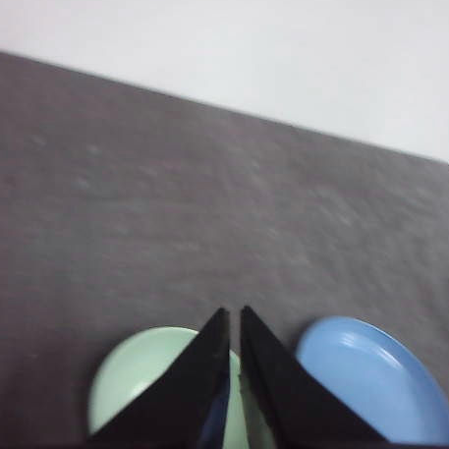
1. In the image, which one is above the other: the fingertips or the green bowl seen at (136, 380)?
The fingertips.
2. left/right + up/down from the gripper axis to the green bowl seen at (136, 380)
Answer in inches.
Left by 3 inches and down by 7 inches.
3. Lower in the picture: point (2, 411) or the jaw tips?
Point (2, 411).
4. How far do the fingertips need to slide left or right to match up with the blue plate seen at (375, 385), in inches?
Right by 6 inches.
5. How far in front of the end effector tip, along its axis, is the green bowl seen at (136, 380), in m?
0.19 meters.
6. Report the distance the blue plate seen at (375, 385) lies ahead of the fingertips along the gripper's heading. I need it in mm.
303 millimeters.
